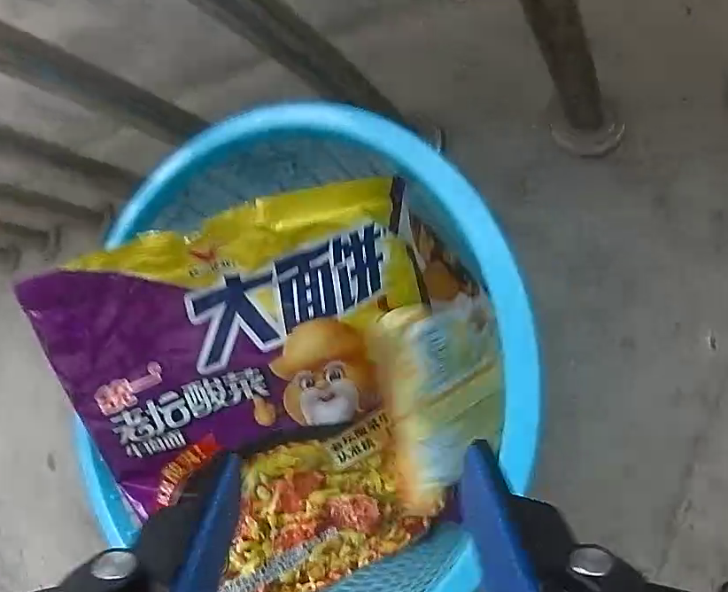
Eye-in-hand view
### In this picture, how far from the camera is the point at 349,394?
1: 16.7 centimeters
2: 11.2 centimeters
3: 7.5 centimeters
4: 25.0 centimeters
4

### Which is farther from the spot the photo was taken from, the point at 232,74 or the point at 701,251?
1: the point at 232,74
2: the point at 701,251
1

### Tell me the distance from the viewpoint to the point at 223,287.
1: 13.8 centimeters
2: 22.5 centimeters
2

